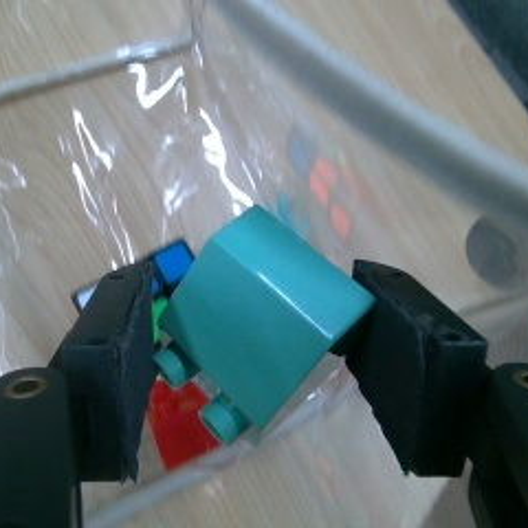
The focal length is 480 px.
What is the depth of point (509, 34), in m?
1.203
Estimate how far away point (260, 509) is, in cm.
24.1
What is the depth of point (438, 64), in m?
0.338
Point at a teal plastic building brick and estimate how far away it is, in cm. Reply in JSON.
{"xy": [267, 304], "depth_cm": 8.4}
